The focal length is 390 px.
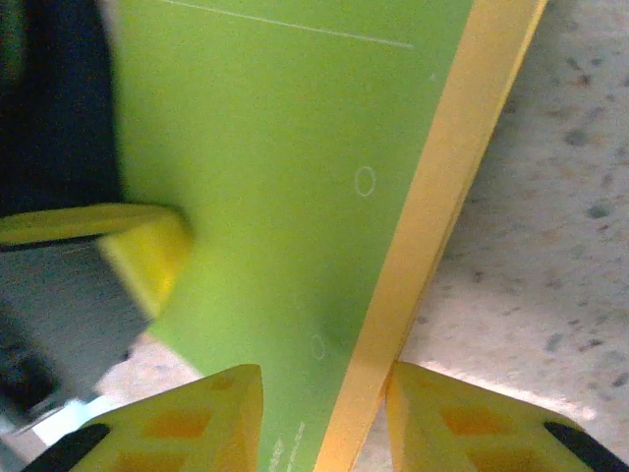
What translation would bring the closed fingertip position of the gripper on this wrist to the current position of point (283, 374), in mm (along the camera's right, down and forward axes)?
(-14, 18, 59)

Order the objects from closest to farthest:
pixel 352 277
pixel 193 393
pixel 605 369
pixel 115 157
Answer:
1. pixel 193 393
2. pixel 605 369
3. pixel 352 277
4. pixel 115 157

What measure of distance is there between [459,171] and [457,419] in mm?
49

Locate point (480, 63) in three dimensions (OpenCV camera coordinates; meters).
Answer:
(0.033, -0.035, 0.076)

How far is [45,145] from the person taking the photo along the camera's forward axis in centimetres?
16.3

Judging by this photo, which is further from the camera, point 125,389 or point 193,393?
point 125,389

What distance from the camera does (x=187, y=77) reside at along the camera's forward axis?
13.8 centimetres

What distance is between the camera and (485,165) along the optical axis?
3.76 inches

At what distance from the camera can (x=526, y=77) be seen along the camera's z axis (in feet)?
0.280

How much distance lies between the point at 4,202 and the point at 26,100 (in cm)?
4.2

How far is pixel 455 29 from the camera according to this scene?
8.8 centimetres

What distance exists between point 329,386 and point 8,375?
10.6 cm

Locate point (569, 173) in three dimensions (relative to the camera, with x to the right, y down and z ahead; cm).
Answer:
(5.8, -1.5, 8.6)

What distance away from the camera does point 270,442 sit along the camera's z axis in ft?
0.550

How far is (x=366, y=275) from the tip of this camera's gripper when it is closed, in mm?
38

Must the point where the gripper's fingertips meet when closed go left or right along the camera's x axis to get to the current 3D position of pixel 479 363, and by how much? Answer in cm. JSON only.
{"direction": "right", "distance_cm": 4.6}

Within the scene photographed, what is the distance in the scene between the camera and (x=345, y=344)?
0.428ft

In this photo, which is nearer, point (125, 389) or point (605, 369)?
point (605, 369)

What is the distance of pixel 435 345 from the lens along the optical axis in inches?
4.66

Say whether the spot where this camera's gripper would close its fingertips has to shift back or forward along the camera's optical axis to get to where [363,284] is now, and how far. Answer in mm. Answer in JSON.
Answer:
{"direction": "forward", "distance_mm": 28}

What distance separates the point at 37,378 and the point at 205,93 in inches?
4.42

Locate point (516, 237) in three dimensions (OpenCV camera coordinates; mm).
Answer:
(51, -1, 96)

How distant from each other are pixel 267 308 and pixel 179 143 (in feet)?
0.238

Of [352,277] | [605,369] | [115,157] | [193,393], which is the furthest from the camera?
[115,157]

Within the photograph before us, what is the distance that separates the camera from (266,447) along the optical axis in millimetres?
171

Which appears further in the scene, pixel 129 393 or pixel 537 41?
pixel 129 393
